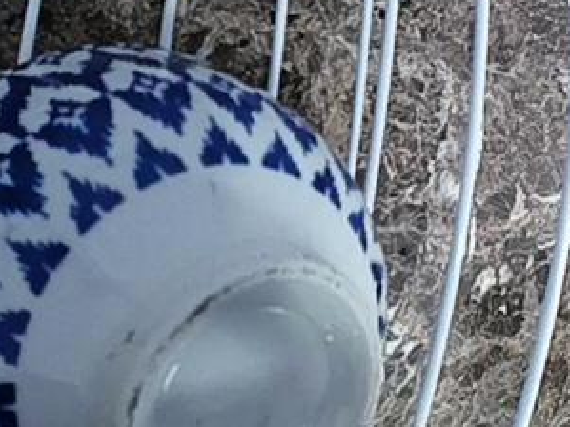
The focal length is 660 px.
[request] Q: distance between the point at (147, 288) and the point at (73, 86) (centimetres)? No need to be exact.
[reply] 3 centimetres.
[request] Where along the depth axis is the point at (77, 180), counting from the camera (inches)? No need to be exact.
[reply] 3 inches.
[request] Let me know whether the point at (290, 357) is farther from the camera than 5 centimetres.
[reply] Yes.
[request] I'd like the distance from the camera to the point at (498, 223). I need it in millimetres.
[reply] 266 millimetres.
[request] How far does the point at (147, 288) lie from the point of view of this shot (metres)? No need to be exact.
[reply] 0.08 metres.
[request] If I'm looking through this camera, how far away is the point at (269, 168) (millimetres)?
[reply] 100 millimetres.
